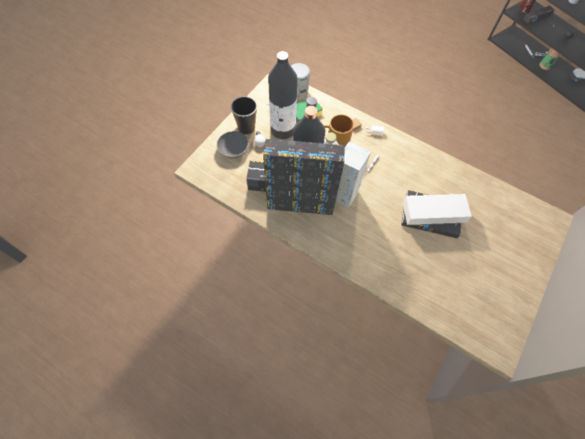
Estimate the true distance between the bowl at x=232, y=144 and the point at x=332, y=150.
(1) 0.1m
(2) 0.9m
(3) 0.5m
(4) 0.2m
3
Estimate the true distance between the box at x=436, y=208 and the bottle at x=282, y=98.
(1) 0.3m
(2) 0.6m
2
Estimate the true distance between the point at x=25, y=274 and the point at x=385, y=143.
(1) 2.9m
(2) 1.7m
2
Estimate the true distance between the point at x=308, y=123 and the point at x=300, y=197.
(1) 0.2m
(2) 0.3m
1
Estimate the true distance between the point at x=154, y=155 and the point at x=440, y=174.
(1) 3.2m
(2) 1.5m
2
